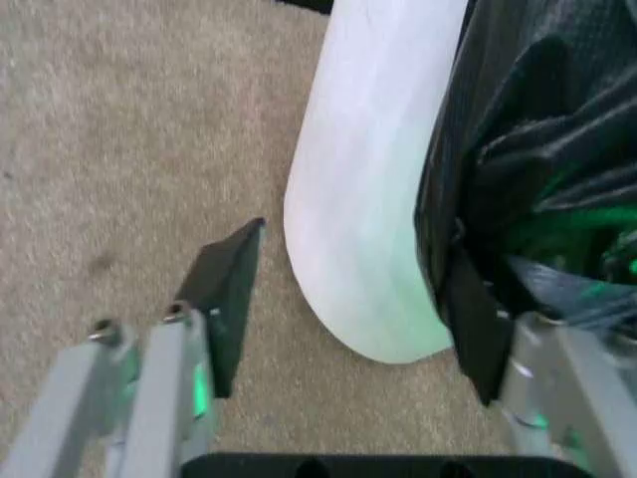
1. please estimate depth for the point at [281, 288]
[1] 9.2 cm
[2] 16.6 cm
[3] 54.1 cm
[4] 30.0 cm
4
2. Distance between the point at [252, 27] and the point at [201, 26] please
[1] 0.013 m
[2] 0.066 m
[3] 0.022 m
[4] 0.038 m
2
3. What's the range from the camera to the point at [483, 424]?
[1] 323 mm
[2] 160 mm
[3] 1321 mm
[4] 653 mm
1
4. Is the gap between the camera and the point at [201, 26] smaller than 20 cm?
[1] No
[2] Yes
1
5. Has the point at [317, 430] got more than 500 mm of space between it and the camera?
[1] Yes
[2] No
2
